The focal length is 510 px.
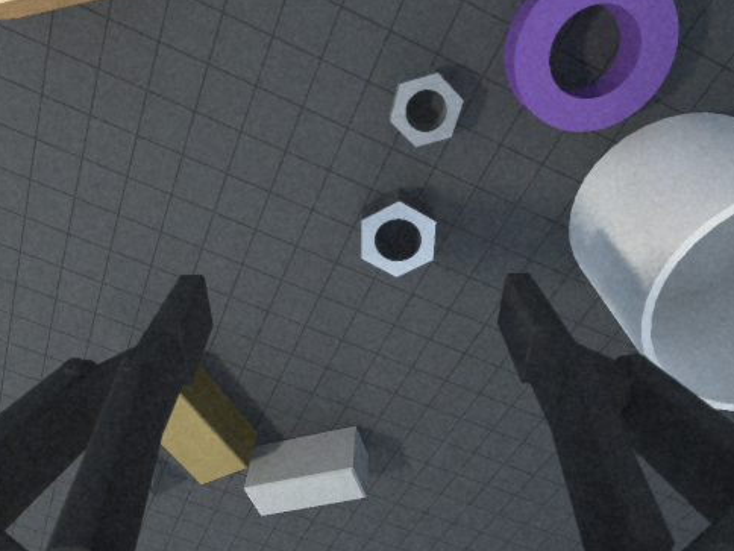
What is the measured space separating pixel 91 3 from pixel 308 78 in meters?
0.09

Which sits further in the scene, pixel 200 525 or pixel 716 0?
pixel 200 525

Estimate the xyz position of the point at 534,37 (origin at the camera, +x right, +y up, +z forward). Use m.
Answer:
(0.060, 0.085, 0.182)

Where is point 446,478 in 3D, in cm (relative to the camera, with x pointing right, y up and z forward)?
(4.9, -12.7, 32.5)

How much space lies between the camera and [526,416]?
297 millimetres

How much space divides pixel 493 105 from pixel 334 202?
81 millimetres

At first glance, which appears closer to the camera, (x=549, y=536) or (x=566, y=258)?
(x=566, y=258)

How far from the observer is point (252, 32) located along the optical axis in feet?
0.66

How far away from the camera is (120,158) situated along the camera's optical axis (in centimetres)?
22.8

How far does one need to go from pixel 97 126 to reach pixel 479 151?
0.552ft

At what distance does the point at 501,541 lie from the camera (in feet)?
1.16

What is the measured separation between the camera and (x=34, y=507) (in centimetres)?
35.4

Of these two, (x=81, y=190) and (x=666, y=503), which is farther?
(x=666, y=503)

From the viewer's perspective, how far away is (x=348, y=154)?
224 mm

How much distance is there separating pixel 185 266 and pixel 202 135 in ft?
0.22

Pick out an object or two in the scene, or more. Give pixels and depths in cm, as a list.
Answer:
- nut [408,251]: 23.6 cm
- block [208,431]: 27.4 cm

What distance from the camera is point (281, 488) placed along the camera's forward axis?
0.939ft

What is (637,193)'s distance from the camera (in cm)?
18.8
